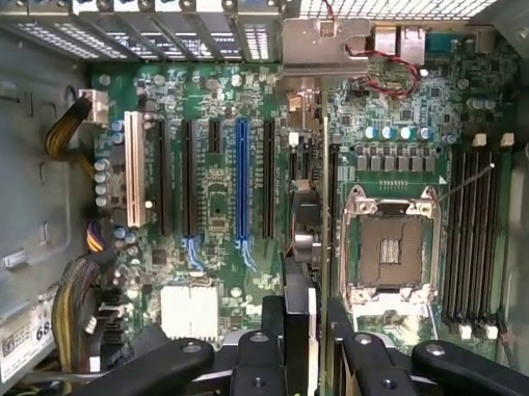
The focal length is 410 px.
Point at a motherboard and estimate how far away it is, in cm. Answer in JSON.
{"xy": [212, 159], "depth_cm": 31.5}
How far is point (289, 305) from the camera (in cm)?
13.5
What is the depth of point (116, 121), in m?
0.306
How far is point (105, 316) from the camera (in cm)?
32.5
